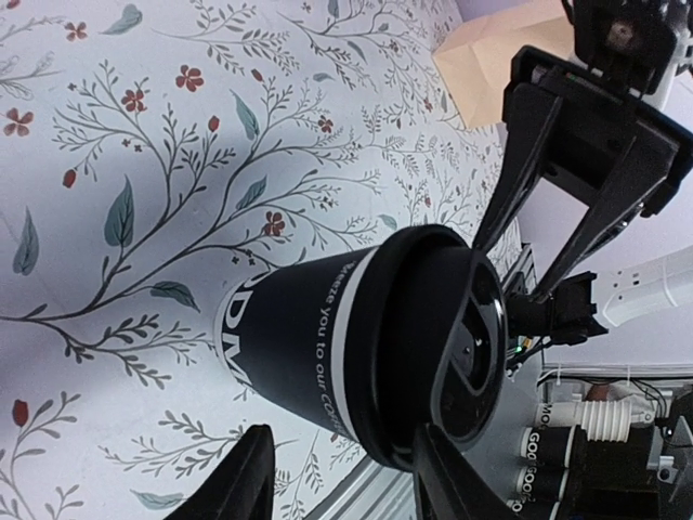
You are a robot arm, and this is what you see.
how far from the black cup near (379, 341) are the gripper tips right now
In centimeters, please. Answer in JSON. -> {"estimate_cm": 3.0}
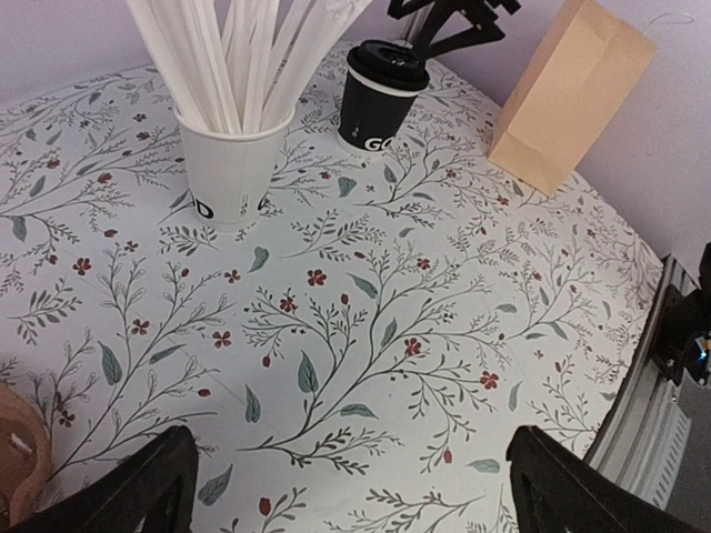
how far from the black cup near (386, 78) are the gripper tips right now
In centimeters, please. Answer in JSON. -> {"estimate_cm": 33.1}
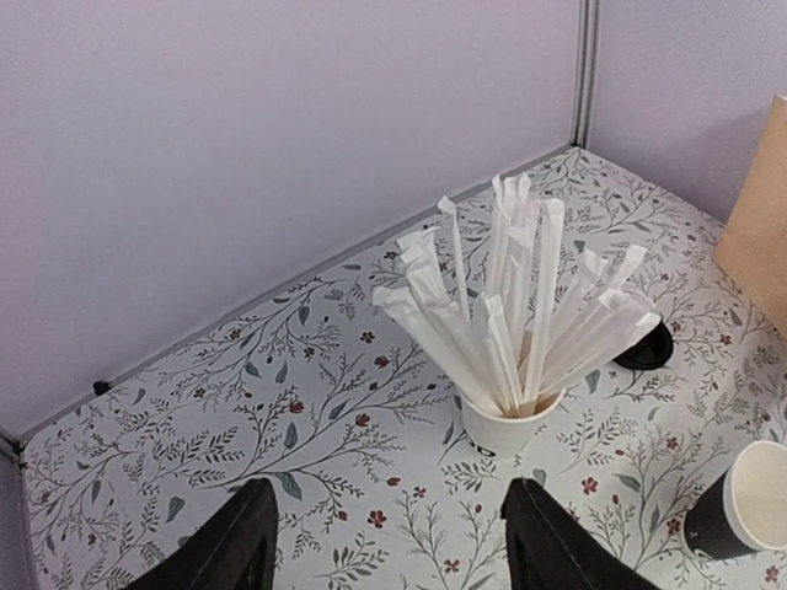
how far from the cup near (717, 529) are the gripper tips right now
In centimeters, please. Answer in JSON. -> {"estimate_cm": 30.5}
